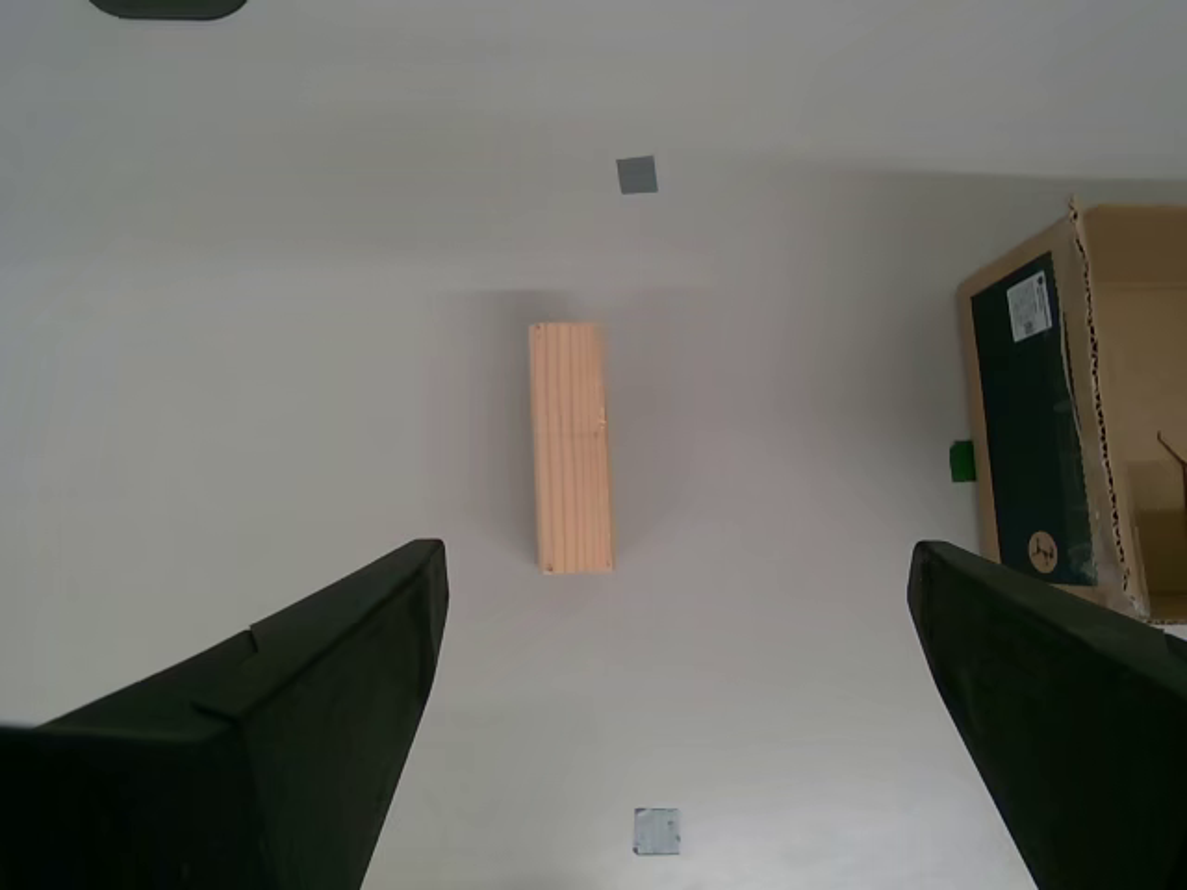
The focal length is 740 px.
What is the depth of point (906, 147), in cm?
45.4
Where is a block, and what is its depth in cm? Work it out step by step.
Pixel: (575, 523)
Endpoints: (566, 322), (577, 572)
Apparent size = sqrt((577 - 566)**2 + (572 - 322)**2) = 250 px
Real size ~ 12.3 cm
Distance from the camera = focal length * real size / apparent size = 740 * 12.3 / 250 = 36.4 cm
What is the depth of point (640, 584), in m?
0.412
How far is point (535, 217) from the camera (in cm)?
43.1
